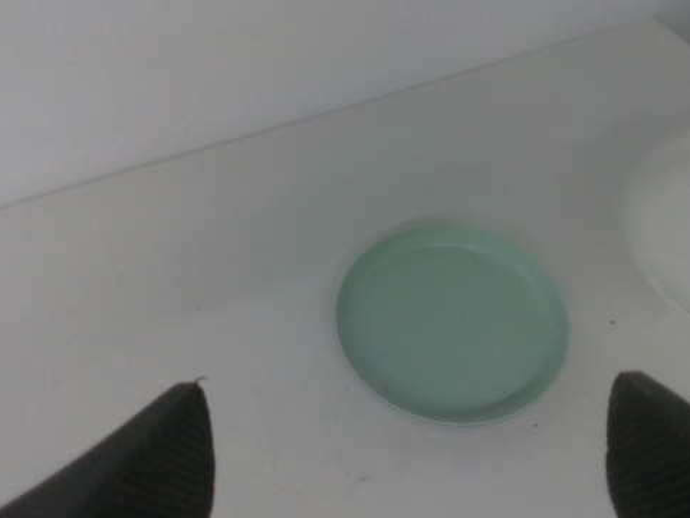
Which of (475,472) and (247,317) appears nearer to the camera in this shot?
(475,472)

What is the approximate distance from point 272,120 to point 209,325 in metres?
0.244

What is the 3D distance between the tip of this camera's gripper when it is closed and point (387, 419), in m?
0.372

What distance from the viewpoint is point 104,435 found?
0.475 metres

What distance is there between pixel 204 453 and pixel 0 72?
49.5 cm

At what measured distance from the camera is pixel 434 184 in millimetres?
630

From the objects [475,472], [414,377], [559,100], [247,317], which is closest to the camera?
[475,472]

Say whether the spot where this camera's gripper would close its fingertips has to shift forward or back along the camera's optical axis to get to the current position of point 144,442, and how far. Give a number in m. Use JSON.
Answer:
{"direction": "back", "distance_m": 0.023}

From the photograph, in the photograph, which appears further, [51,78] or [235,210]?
[235,210]

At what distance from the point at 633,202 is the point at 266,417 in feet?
1.311

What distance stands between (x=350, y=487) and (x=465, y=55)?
489mm

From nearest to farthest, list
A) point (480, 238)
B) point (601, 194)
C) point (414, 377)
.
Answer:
point (414, 377) → point (480, 238) → point (601, 194)

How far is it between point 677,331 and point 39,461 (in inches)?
19.37

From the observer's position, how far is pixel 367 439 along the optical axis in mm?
469

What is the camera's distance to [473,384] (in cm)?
48.9

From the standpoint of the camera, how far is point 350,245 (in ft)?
1.913

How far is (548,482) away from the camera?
446 mm

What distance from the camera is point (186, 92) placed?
605 mm

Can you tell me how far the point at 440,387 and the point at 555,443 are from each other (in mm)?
92

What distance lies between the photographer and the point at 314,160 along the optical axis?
650 mm

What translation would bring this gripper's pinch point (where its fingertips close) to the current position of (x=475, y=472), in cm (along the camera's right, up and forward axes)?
(7.8, -12.1, 33.4)

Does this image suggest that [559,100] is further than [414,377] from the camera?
Yes

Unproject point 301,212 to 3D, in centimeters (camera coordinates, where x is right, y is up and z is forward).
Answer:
(-4.0, 4.3, 60.8)

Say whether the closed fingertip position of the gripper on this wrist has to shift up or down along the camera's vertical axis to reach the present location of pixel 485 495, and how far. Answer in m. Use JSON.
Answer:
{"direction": "down", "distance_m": 0.134}

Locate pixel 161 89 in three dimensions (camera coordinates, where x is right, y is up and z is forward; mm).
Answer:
(-161, 149, 592)

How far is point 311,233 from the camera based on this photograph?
0.592 m

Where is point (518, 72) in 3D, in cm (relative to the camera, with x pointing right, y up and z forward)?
(19.9, 21.4, 73.8)
